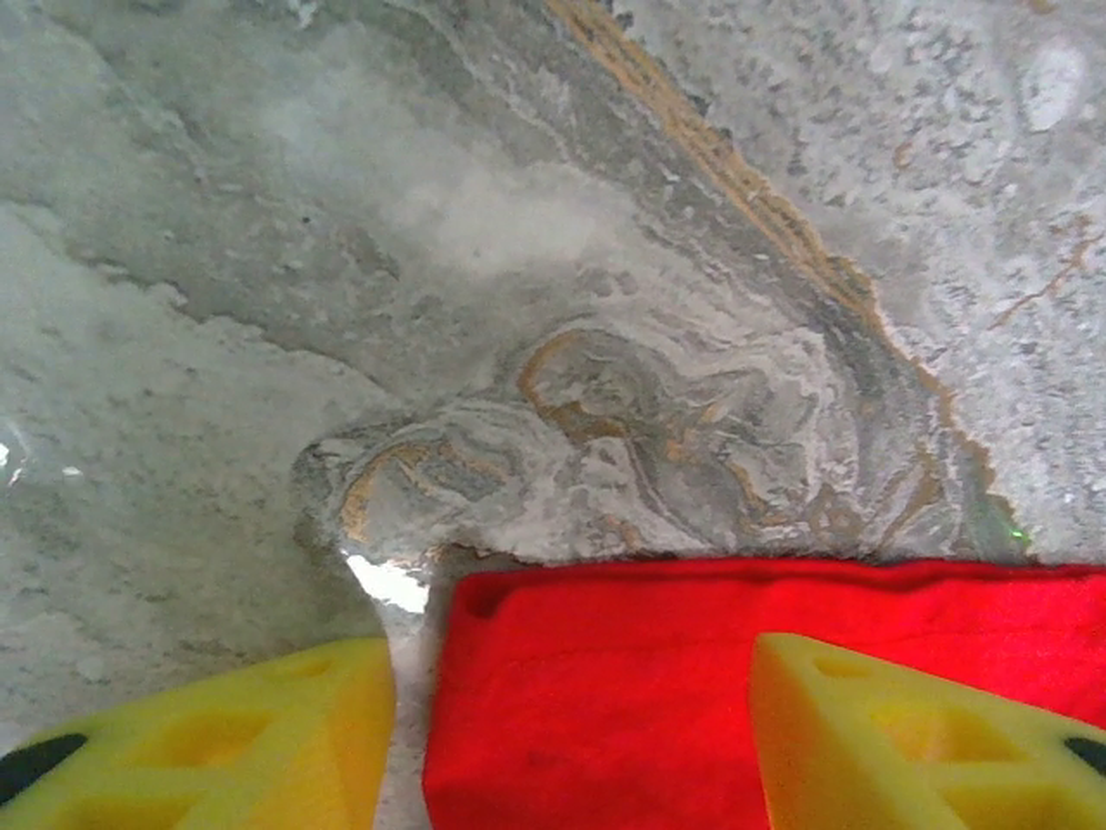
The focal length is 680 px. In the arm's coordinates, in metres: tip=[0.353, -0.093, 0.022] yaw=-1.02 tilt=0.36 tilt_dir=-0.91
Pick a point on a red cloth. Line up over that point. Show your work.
Red cloth: at (593, 713)
Spot straight below the gripper: (554, 639)
Error right in the image ~ 0.006 m
Error up in the image ~ -0.017 m
Image right, in the arm's axes = (cos(yaw), sin(yaw)) = (cos(-1.02), sin(-1.02)) = (0.523, -0.852)
Image up, in the arm's axes = (-sin(yaw), cos(yaw)) = (0.852, 0.523)
Move = error right * image right + error up * image up = 0.006 * (0.523, -0.852) + (-0.017) * (0.852, 0.523) = (-0.011, -0.014) m
Goal = tip + move = (0.353, -0.093) + (-0.011, -0.014) = (0.342, -0.107) m
Distance to move = sqrt((-0.011)**2 + (-0.014)**2) = 0.018 m
Lined up to begin with (within 0.02 m)? 0.018 < 0.02, so yes
